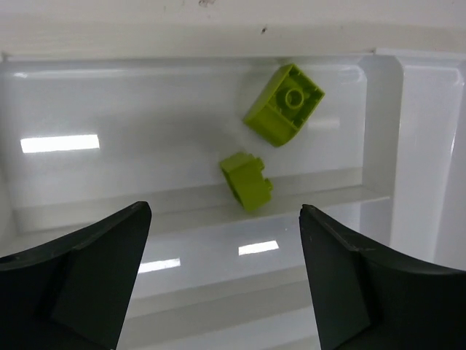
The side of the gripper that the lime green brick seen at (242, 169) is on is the right.
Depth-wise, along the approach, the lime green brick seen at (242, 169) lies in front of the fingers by 0.036 m.
